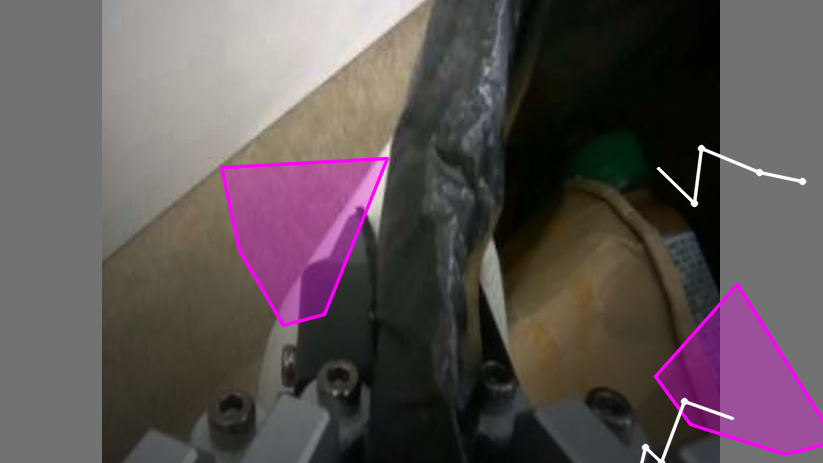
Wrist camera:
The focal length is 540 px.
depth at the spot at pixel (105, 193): 408 millimetres.
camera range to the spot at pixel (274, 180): 529 millimetres.
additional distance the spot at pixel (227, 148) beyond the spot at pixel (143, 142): 93 millimetres.
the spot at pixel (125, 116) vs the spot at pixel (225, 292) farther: The spot at pixel (225, 292).
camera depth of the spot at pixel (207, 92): 440 millimetres.
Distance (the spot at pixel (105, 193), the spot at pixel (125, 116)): 59 millimetres.
